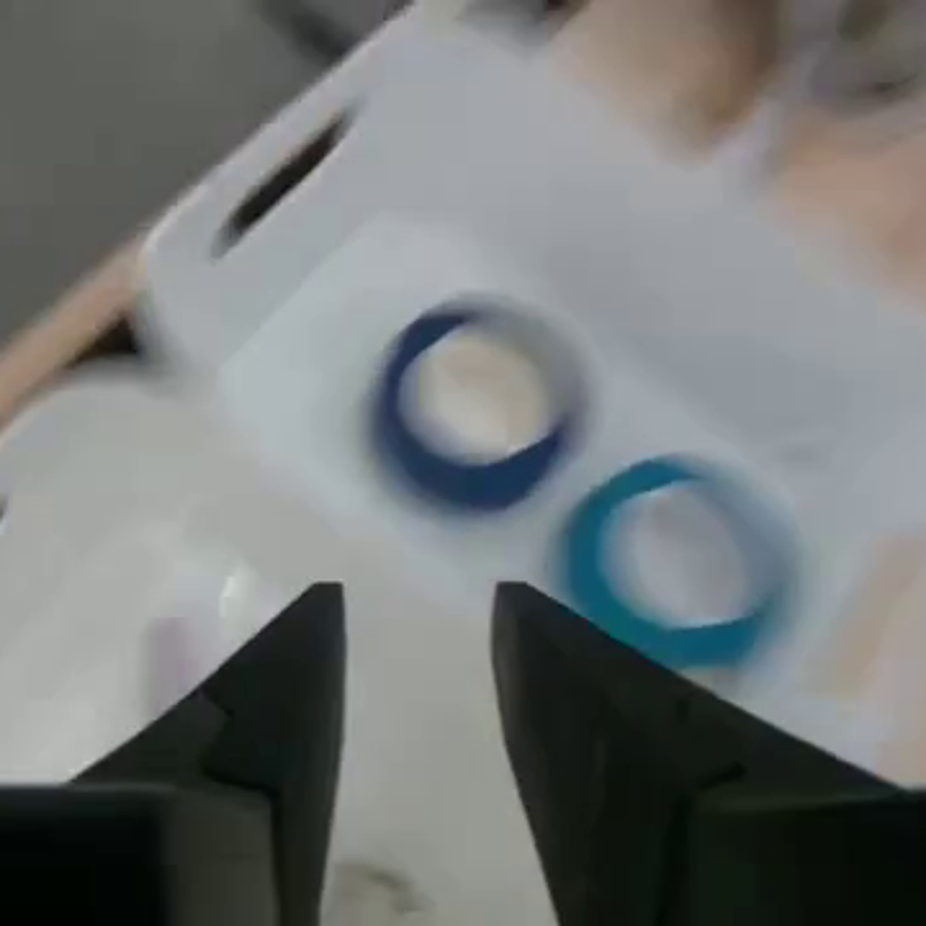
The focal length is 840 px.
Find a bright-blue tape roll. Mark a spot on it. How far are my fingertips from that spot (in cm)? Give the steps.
Where the fingertips would meet: at (424, 617), depth ~ 11.0 cm
Bright-blue tape roll: at (716, 644), depth ~ 22.8 cm
Forward = object depth - fingertip depth = 22.8 - 11.0 = 11.8 cm
Right of the fingertips ~ 9.1 cm
Down from the fingertips ~ 2.9 cm
Straight-line distance = sqrt(forward**2 + right**2 + down**2) = sqrt(11.8**2 + 9.1**2 + 2.9**2) = 15.2 cm
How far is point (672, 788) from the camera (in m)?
0.060
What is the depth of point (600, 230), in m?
0.254
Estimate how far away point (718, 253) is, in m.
0.235
